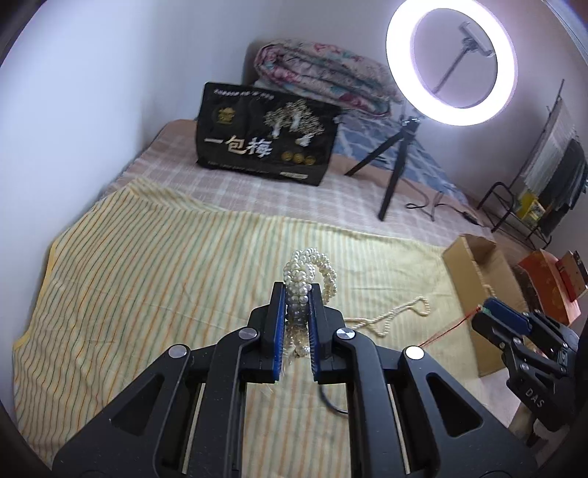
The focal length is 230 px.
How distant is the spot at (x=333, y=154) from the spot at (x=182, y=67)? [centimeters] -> About 43 centimeters, straight-line.
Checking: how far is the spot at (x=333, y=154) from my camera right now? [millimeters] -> I'd estimate 529 millimeters.
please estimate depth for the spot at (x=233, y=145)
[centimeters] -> I'd say 34 centimeters.
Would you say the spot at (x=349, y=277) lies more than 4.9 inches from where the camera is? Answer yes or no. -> yes
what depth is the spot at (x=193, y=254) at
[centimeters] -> The camera is 24 centimeters from the spot at (x=193, y=254).
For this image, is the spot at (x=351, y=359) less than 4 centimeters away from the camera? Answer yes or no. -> no
